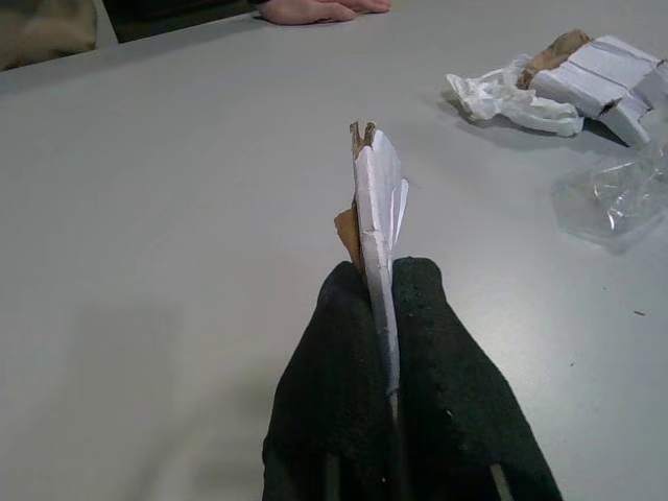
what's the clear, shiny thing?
a piece of clear plastic
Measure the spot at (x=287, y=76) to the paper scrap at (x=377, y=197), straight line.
Roughly 36.7cm.
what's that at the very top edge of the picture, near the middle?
it's a person's hand resting on the table.
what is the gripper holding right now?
a torn piece of white and brown cardboard
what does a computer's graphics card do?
it handles the work of drawing images and video for the screen.
